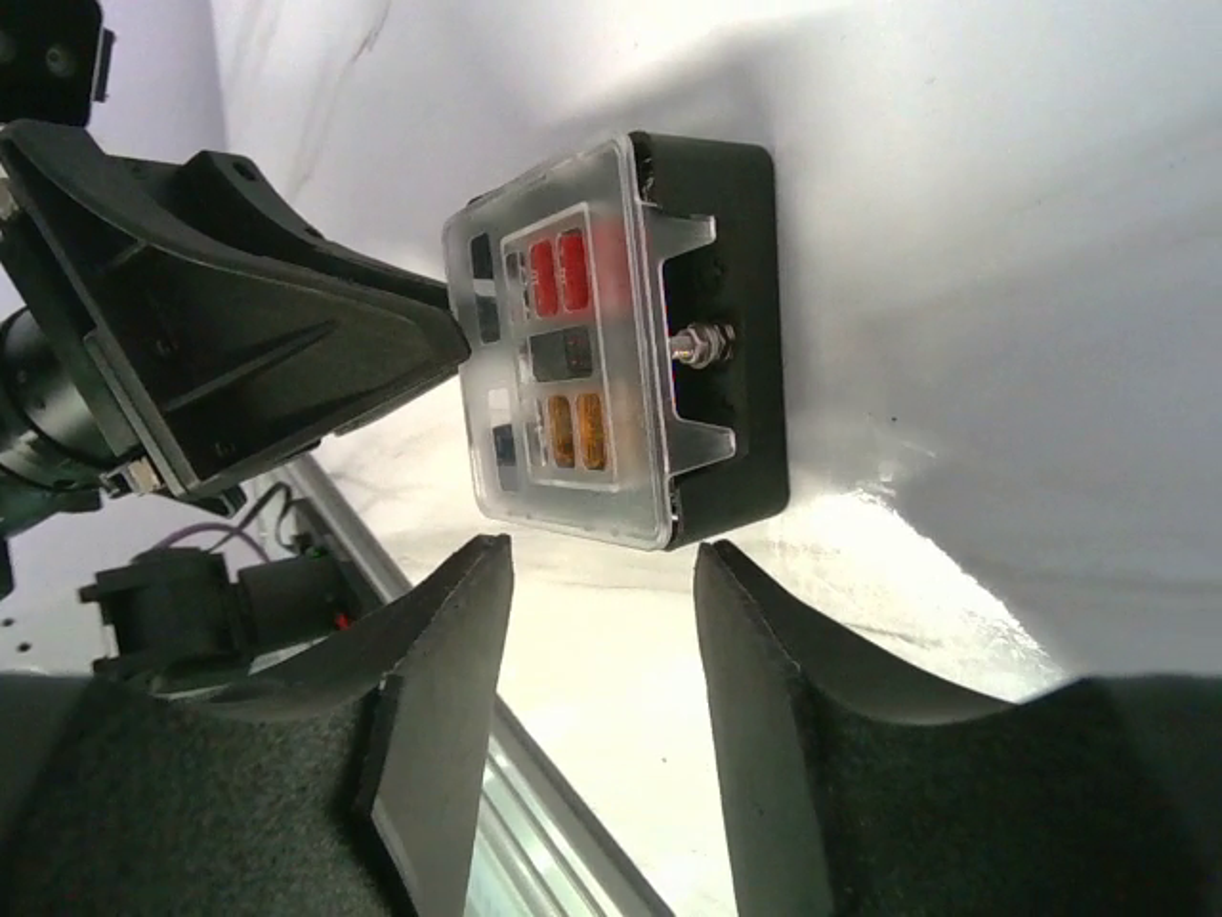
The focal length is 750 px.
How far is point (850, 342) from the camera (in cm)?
15.2
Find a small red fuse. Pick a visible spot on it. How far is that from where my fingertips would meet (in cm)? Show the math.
Where the fingertips would meet: pixel (588, 554), depth ≈ 14.9 cm
Small red fuse: pixel (545, 297), depth ≈ 17.6 cm
Forward = object depth − fingertip depth = 17.6 − 14.9 = 2.7 cm
Right of the fingertips ≈ -1.1 cm
Down from the fingertips ≈ -5.7 cm
Straight-line distance = √(forward² + right² + down²) = √(2.7² + (-1.1)² + (-5.7)²) = 6.4 cm
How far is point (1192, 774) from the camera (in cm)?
3.1
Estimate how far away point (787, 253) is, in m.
0.162
